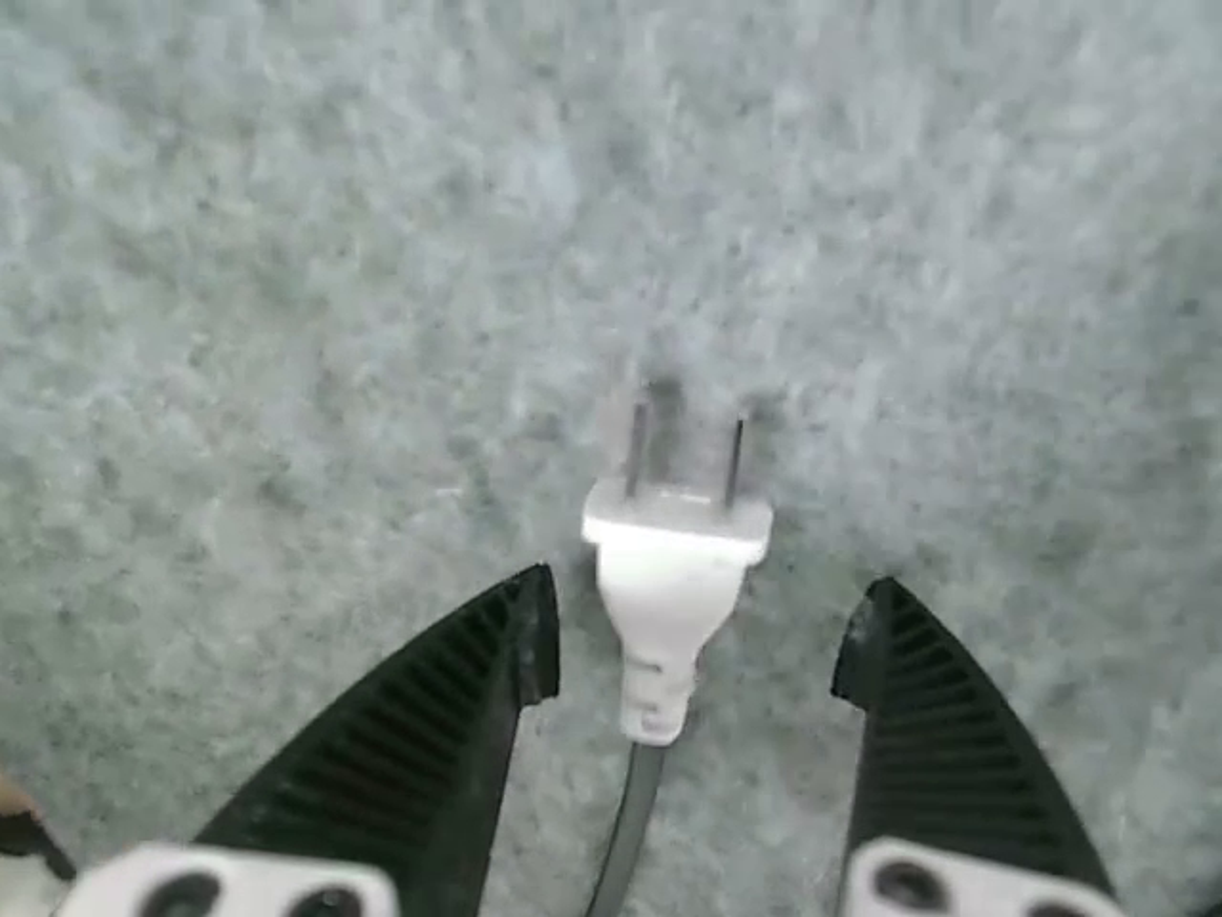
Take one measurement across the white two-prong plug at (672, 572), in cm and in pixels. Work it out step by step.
True size ≈ 2.6 cm
Endpoints: (582, 530), (734, 602)
Size in the image = √((734 - 582)² + (602 - 530)²) = 168 px
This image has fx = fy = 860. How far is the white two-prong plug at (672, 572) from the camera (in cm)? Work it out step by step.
Distance = focal length · true size / size in the image = 860 · 2.6 / 168 = 13.3 cm
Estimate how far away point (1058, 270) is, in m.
0.114
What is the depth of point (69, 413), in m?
0.130
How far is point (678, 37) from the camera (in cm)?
10.3
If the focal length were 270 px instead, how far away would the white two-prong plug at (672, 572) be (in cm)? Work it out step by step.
Distance = focal length · true size / size in the image = 270 · 2.6 / 168 = 4.2 cm
